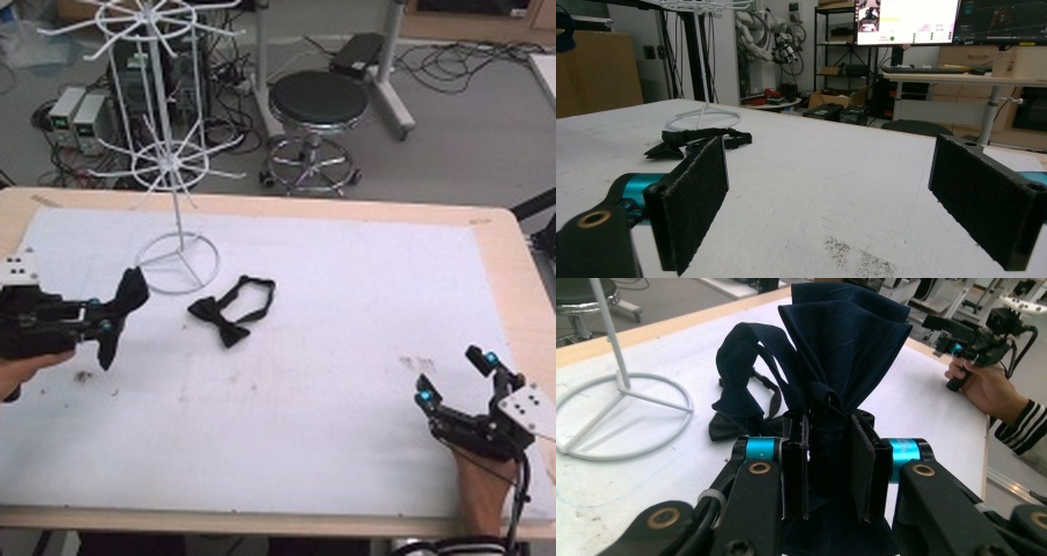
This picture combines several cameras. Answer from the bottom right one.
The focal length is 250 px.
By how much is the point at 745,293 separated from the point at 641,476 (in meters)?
2.20

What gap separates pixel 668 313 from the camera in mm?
1694

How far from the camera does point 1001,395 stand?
1.356 ft

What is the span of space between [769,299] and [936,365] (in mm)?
418

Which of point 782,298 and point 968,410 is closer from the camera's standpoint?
point 968,410

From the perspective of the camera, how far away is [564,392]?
0.28 m

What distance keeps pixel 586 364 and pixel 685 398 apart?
13.7cm

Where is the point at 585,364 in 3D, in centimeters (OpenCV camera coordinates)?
(-27.8, -6.8, 32.0)

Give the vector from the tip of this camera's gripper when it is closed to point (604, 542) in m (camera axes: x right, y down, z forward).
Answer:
(-0.162, 0.090, 0.080)

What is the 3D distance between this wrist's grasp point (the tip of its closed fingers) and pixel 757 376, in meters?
0.27

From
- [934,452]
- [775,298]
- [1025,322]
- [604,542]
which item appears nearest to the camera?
[604,542]

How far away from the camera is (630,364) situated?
0.34m

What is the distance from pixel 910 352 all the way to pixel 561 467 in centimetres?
60.0

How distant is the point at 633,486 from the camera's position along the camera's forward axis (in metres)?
0.23

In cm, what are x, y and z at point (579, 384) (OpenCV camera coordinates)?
(-26.2, -3.9, 29.4)

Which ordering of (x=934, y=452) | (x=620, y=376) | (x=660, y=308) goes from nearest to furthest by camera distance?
(x=620, y=376) < (x=934, y=452) < (x=660, y=308)

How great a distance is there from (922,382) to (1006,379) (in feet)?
0.41

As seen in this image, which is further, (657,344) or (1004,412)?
(1004,412)

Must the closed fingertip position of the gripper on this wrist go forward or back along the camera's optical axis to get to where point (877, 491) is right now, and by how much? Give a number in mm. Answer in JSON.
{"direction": "back", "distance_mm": 39}

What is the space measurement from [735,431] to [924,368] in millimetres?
421

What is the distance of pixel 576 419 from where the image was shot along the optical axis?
264 mm

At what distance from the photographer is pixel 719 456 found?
10.59 inches

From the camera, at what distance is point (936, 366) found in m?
0.54

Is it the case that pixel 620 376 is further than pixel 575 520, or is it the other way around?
pixel 620 376

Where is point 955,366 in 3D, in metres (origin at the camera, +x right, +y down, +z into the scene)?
(0.279, -0.091, 0.451)

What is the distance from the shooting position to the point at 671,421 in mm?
288

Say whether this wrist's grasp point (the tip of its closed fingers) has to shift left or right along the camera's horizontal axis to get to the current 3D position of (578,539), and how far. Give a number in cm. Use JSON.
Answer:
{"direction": "left", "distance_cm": 18.0}
